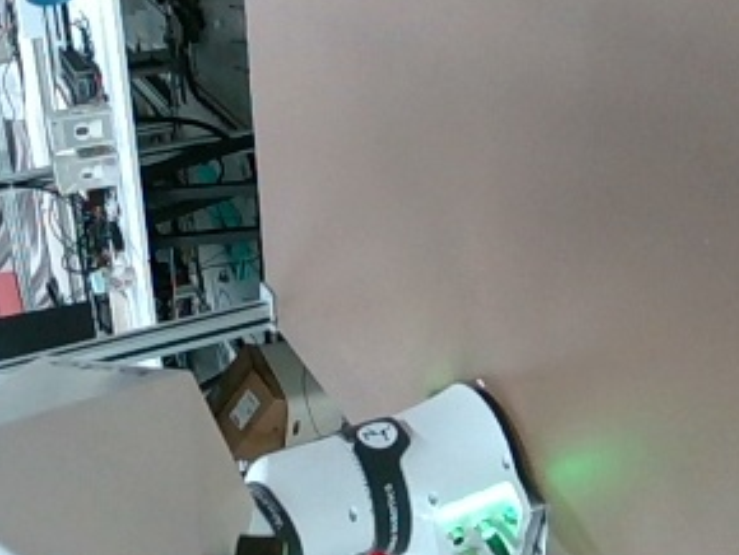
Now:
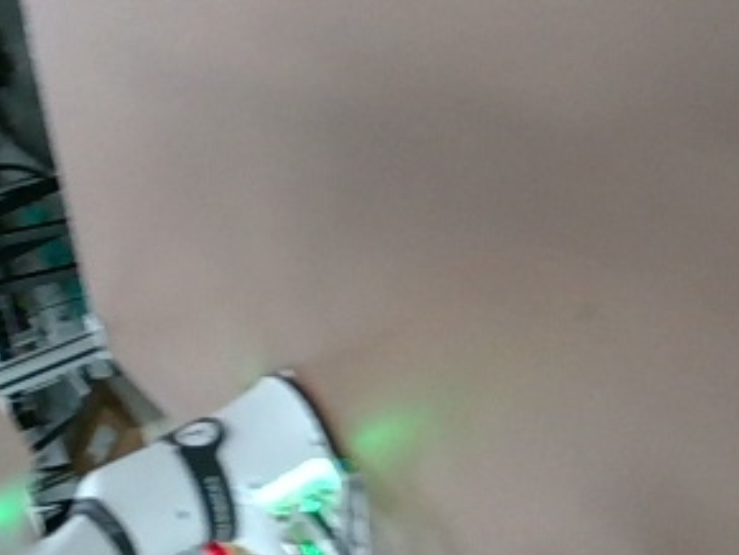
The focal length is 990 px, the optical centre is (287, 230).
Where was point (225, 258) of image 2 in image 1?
[428, 248]
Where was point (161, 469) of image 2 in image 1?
[338, 467]
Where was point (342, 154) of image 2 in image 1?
[596, 153]
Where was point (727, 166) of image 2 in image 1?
out of view
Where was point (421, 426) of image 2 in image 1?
[641, 471]
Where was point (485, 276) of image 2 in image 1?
out of view
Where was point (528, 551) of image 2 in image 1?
out of view
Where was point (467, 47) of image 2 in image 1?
out of view
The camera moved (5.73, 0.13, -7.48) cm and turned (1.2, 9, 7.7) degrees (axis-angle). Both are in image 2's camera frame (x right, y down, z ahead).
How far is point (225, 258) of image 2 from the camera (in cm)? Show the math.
Same point in image 1: (428, 248)
Lens distortion: small
Corrected for the turn = (428, 248) rotated by (-1.2, -9, -7.7) degrees = (275, 260)
Parallax in x = 275 - 225 = 50 px
Pixels from centre = 275 - 287 = -12 px
Depth = (focal length * move right - pixels from centre * move ahead) / parallax = (990 * 5.73 - (-12) * (-7.48)) / 50 = (5672.7 - 89.76) / 50 = 5582.94 / 50 = 111.7 cm
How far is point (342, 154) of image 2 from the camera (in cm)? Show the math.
Same point in image 1: (596, 153)
Lens distortion: small
Corrected for the turn = (596, 153) rotated by (-1.2, -9, -7.7) degrees = (421, 147)
Parallax in x = 421 - 342 = 79 px
Pixels from centre = 421 - 287 = 134 px
Depth = (focal length * move right - pixels from centre * move ahead) / parallax = (990 * 5.73 - 134 * (-7.48)) / 79 = (5672.7 - (-1002.32)) / 79 = 6675.02 / 79 = 84.5 cm
